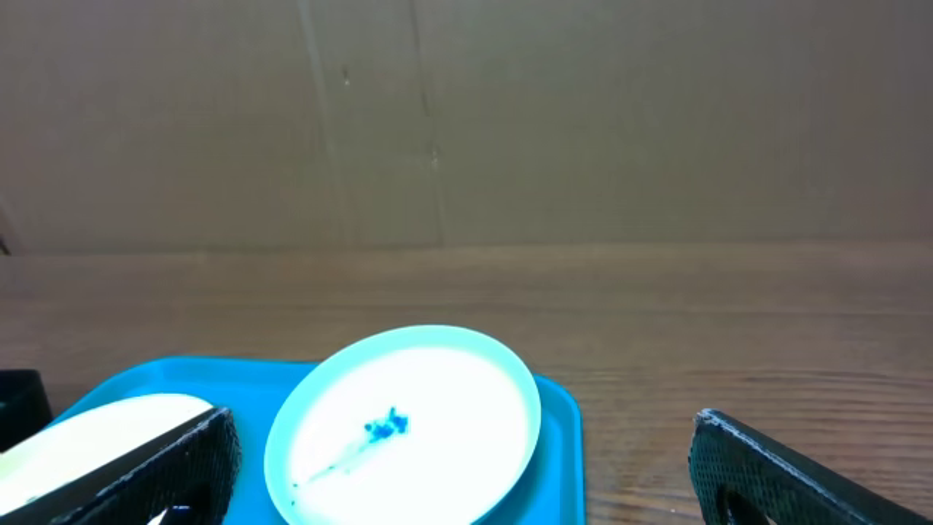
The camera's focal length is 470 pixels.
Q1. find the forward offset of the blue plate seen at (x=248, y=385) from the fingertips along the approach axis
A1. ~25.9 centimetres.

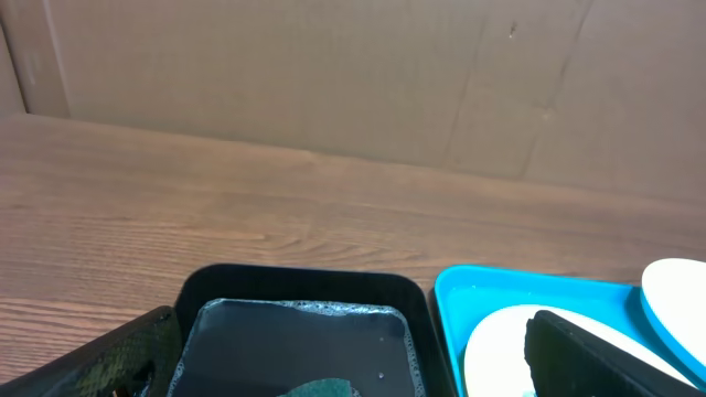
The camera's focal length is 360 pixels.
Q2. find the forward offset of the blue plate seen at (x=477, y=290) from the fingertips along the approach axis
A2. ~21.4 centimetres.

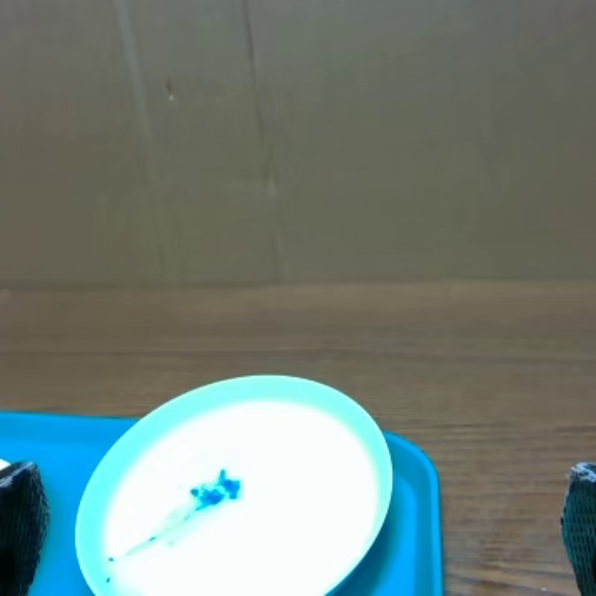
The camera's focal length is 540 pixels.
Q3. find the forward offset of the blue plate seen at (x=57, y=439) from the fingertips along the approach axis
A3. ~26.0 centimetres.

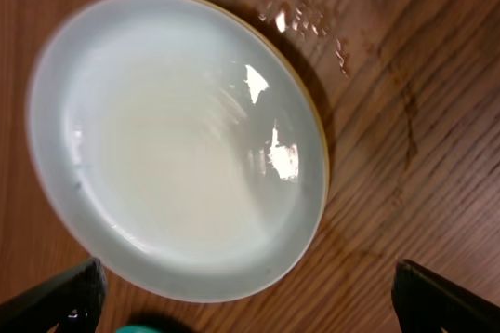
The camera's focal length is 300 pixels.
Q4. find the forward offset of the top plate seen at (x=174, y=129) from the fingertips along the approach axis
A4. ~11.5 centimetres.

